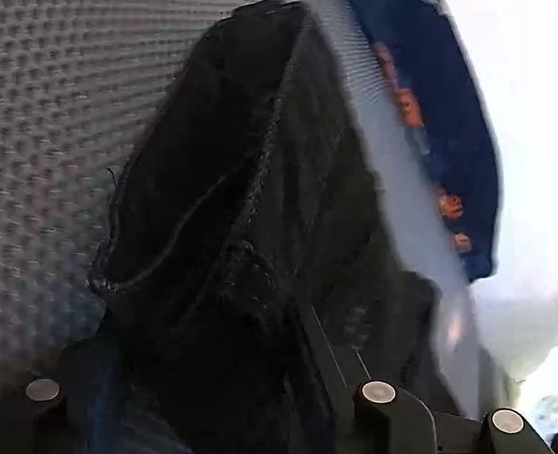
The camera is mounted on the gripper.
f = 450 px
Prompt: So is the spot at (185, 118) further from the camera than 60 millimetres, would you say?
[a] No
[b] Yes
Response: [b]

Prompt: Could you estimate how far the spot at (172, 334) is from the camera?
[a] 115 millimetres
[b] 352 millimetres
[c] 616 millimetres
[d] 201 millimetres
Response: [a]

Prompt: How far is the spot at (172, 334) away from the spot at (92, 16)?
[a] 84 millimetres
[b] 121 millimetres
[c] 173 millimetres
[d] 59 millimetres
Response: [b]

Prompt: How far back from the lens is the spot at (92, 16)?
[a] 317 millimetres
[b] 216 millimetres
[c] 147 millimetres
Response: [c]

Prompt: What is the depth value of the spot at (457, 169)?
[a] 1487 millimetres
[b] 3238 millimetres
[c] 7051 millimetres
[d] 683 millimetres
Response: [d]

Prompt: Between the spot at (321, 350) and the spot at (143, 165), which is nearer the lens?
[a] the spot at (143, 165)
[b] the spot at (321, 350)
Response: [b]

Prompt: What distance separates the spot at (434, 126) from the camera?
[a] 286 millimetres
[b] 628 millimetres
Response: [b]

